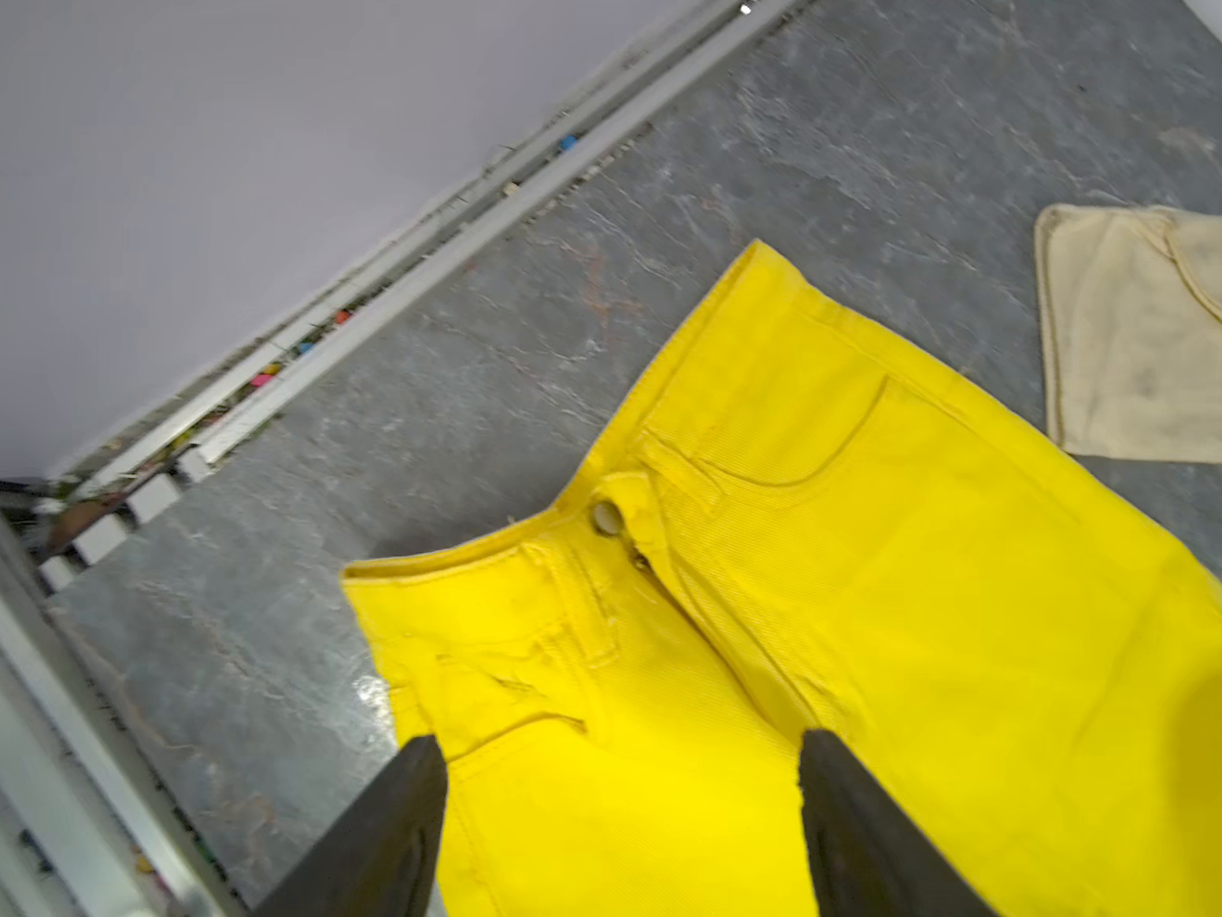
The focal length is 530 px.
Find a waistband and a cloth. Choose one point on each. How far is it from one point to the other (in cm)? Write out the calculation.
Waistband: pixel (415, 595), depth ≈ 23.3 cm
Cloth: pixel (1197, 313), depth ≈ 30.0 cm
Difference across the image ≈ 44.0 cm
Depth difference = 30.0 - 23.3 = 6.7 cm
Total distance = √(difference across the image² + depth difference²) = √(44.0² + 6.7²) = 44.5 cm
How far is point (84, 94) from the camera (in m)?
0.180
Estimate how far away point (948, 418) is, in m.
0.286
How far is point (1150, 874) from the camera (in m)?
0.260
